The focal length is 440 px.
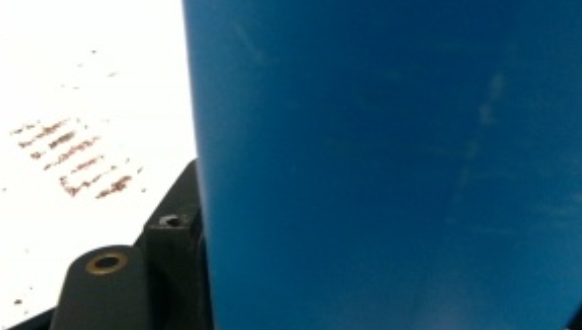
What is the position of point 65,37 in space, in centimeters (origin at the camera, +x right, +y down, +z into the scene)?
(-14.6, -8.3, 28.6)

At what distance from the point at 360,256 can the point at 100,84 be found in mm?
233

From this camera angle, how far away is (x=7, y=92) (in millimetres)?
237

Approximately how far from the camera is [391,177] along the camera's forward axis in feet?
0.146

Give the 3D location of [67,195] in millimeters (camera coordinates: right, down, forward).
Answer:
(-92, 13, 185)

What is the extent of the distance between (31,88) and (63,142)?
5.7 cm

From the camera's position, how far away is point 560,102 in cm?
3.8

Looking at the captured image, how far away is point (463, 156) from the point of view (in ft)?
0.138

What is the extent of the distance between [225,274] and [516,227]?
3.8cm

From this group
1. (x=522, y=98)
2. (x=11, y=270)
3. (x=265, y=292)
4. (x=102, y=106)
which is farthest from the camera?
(x=102, y=106)

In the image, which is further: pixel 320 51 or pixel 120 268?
pixel 120 268

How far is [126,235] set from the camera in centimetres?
17.0

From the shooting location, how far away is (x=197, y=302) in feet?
0.261

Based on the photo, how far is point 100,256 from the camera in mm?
76

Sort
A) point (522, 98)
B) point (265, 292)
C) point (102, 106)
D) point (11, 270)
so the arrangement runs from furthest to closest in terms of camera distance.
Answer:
point (102, 106) → point (11, 270) → point (265, 292) → point (522, 98)

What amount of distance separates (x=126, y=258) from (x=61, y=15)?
29.5 cm

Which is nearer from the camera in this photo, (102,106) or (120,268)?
(120,268)

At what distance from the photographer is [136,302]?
0.065 m

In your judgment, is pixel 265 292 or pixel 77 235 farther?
pixel 77 235

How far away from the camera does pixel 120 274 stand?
7.1cm

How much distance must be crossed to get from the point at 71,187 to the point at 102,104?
0.061m

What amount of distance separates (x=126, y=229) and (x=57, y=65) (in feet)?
0.461

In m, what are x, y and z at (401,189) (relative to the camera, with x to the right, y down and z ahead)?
(0.011, 0.002, 0.045)
